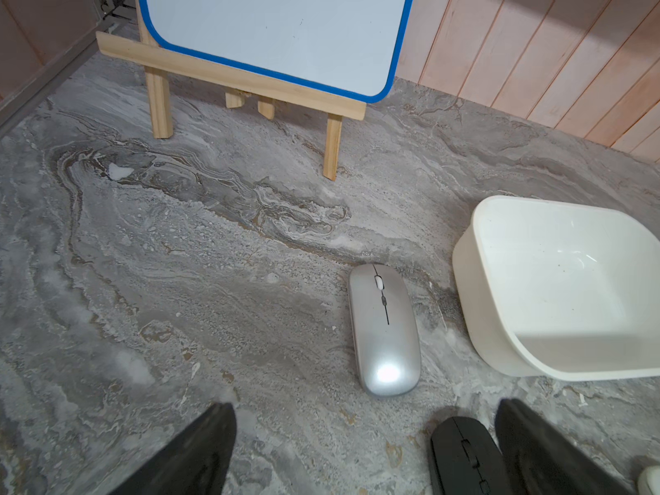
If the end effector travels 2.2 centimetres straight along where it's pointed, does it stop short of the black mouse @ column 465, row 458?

yes

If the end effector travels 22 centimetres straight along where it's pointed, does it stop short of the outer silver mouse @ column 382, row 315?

no

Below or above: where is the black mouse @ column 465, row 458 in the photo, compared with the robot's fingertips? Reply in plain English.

In the photo, the black mouse @ column 465, row 458 is below the robot's fingertips.

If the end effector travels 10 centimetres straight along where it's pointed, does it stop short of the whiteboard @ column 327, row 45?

yes

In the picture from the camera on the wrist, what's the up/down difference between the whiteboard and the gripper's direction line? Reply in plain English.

Offset is 12.9 centimetres up.

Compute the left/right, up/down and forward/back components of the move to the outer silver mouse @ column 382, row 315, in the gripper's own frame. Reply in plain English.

The TCP reaches the outer silver mouse @ column 382, row 315 after a tool-frame translation of 1.4 centimetres to the right, 6.1 centimetres down and 12.3 centimetres forward.

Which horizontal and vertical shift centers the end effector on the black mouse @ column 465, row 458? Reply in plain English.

7.1 centimetres to the right and 12.6 centimetres down, roughly.

